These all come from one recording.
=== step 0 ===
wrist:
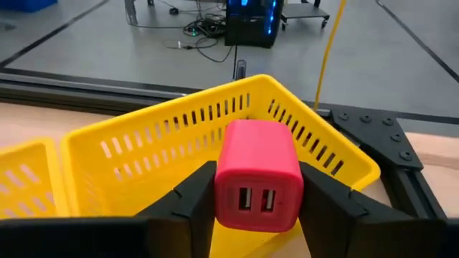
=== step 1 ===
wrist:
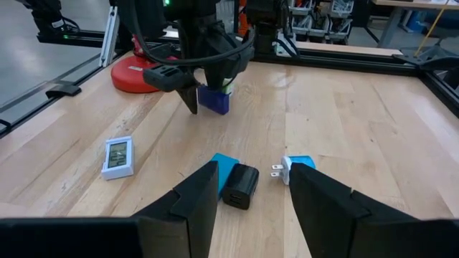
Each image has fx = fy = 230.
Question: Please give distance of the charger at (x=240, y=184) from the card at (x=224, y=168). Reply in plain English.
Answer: My estimate is 4.0 cm.

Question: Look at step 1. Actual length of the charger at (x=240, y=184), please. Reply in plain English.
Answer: It's about 4.7 cm long.

